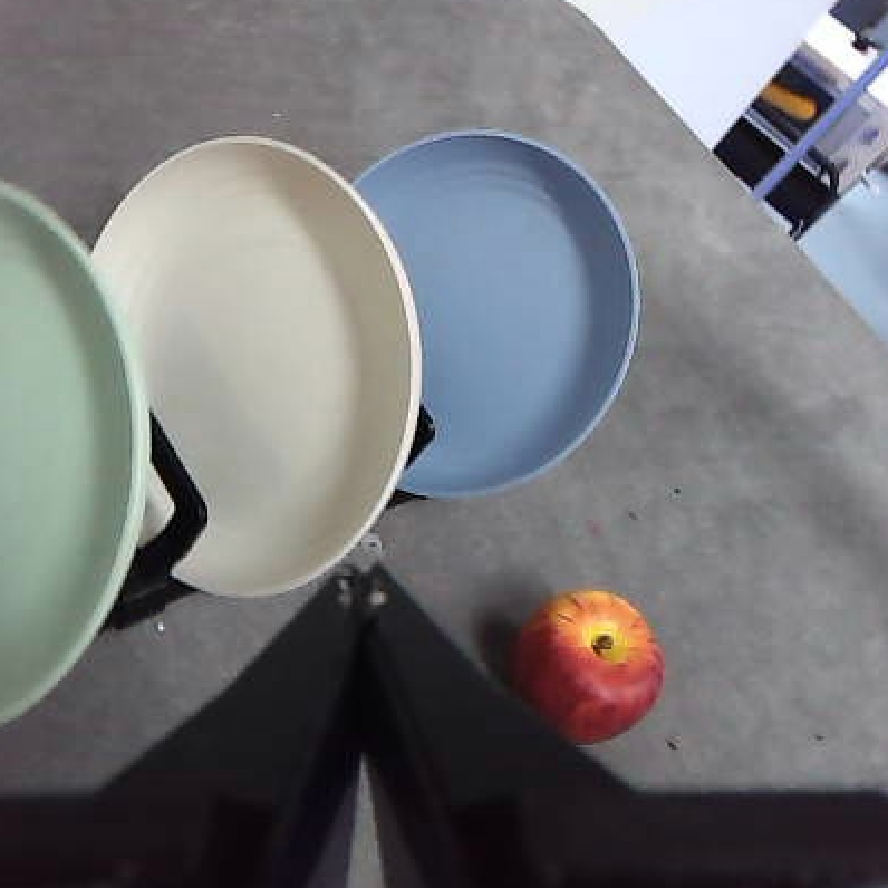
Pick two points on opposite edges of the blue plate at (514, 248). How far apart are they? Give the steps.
Actual span ~ 18.5 cm
Opposite edges: (483, 133), (534, 475)
Span in pixels = sqrt((534 - 483)**2 + (475 - 133)**2) = 346 px
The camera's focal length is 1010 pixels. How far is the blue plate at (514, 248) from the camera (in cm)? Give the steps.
Distance = focal length * actual span / span in pixels = 1010 * 18.5 / 346 = 54.0 cm
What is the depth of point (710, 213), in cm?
93.0
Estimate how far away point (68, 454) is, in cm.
37.3
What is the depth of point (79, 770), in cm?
43.3
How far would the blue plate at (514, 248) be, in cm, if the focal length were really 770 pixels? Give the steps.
Distance = focal length * actual span / span in pixels = 770 * 18.5 / 346 = 41.2 cm
